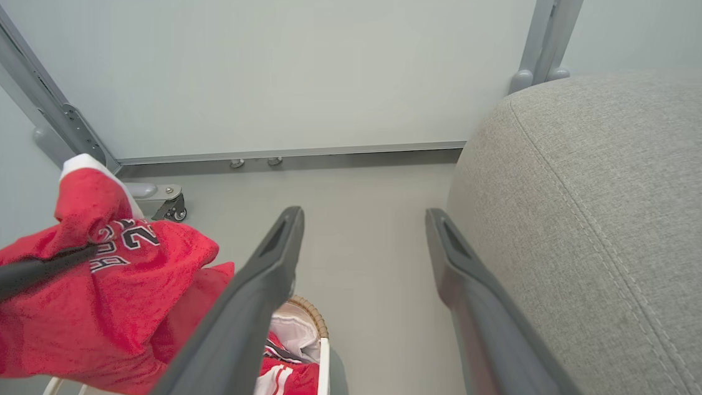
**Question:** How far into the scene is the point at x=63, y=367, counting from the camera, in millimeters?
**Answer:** 176 millimeters

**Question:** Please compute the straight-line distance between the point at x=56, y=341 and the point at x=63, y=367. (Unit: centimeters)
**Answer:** 1.7 centimeters

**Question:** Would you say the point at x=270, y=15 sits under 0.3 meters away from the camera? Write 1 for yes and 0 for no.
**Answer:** 0

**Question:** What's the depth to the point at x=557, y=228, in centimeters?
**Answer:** 22.5 centimeters

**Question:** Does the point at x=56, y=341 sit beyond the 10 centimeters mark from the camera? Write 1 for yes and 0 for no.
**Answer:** 1

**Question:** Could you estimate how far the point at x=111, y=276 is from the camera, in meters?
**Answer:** 0.195 meters

